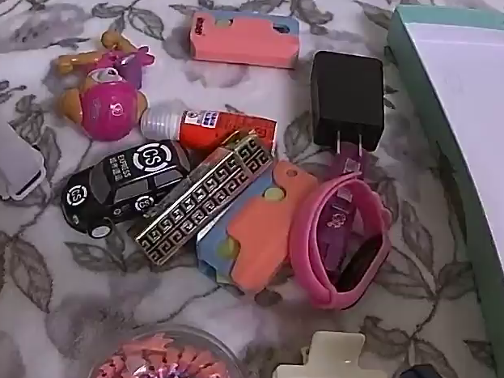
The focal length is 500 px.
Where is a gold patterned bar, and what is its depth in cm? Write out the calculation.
Pixel: (206, 201)
Edge pixels: (145, 255), (260, 140)
Apparent size = sqrt((260 - 145)^2 + (255 - 140)^2) = 163 px
Real size: about 8.0 cm
Depth = focal length * real size / apparent size = 500 * 8.0 / 163 = 24.5 cm
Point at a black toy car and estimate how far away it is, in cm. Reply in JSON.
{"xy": [121, 188], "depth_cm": 24.4}
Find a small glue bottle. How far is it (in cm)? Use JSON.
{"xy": [206, 126], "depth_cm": 26.5}
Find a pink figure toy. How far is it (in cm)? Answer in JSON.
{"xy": [101, 91], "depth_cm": 25.9}
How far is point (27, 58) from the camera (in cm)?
31.5
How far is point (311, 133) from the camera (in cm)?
28.4
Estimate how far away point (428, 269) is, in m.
0.242
